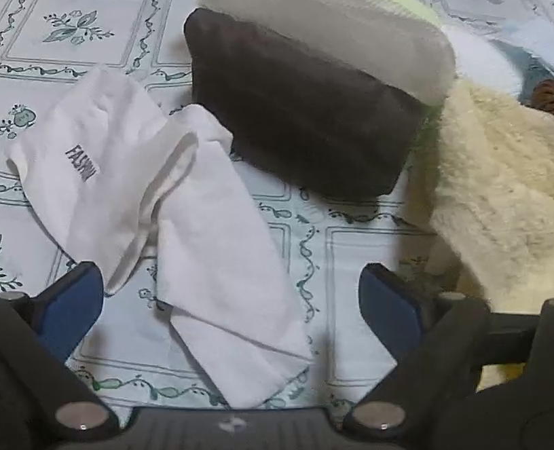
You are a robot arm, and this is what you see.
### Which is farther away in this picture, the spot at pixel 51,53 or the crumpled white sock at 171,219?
The spot at pixel 51,53.

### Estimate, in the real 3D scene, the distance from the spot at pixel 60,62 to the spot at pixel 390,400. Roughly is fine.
~0.28 meters.

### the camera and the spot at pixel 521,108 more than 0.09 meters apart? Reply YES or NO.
YES.

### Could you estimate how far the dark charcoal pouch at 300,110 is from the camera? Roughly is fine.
~0.21 meters.

